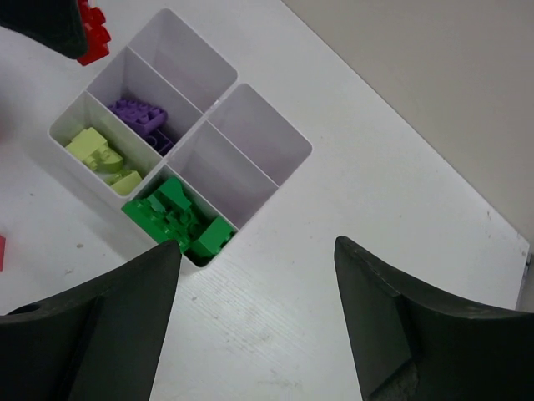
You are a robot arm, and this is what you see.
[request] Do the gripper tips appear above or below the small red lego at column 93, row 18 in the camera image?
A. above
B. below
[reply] B. below
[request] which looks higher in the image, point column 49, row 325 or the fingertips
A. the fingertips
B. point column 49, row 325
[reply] A. the fingertips
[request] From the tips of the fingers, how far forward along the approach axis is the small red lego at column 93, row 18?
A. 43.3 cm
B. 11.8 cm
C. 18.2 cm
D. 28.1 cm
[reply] B. 11.8 cm
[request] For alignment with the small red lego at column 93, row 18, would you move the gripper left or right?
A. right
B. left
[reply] B. left
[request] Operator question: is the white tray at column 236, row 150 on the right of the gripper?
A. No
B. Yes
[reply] A. No
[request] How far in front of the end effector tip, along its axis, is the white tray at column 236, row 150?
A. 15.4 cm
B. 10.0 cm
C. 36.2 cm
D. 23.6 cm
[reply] A. 15.4 cm
